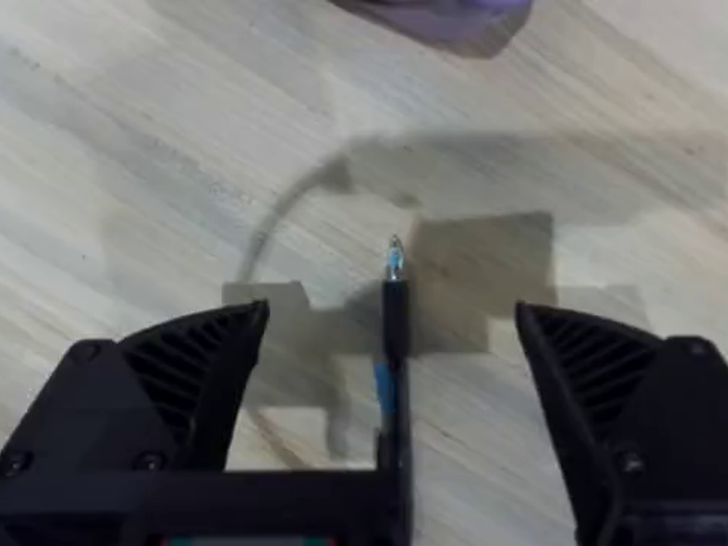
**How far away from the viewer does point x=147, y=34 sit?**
23.3 centimetres

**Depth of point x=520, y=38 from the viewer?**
21.9 centimetres

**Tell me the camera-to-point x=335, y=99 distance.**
23.1 centimetres

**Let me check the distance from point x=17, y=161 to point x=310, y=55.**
13.8 centimetres

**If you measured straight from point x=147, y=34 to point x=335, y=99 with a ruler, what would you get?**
8.3 centimetres

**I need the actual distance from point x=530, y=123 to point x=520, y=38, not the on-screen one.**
3.4 centimetres

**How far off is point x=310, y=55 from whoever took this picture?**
22.8 centimetres

